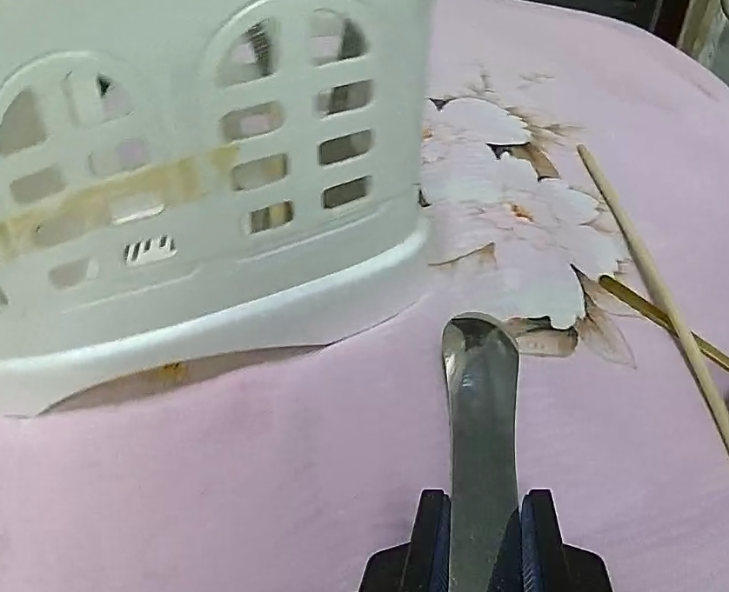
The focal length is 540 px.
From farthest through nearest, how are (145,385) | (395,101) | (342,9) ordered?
(145,385), (395,101), (342,9)

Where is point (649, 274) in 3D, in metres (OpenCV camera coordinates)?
(0.111, -0.011, 0.190)

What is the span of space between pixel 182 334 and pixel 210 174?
0.05 metres

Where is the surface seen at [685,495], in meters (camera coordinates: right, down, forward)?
(0.089, 0.055, 0.122)

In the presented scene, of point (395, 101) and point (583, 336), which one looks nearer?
point (395, 101)

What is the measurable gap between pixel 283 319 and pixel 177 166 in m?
0.06

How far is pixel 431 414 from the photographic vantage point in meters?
0.15

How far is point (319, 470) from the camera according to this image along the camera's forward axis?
5.39 inches

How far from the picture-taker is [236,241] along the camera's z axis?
13.5cm

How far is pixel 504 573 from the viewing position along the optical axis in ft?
0.33

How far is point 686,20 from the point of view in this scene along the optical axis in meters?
0.78

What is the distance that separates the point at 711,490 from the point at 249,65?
0.16 m

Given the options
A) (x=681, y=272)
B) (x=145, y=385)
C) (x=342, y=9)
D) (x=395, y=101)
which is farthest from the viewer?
(x=681, y=272)

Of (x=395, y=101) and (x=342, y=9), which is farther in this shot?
(x=395, y=101)

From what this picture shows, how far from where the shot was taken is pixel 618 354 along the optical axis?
16.0 cm

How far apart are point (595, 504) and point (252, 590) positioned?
0.302 feet

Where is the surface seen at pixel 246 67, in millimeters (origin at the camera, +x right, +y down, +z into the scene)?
(-27, -50, 107)

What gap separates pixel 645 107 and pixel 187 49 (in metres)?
0.30

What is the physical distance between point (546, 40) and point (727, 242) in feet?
0.78

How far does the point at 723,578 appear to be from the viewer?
103 millimetres

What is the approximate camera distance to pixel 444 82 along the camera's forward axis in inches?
11.70

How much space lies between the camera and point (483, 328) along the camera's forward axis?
154 mm
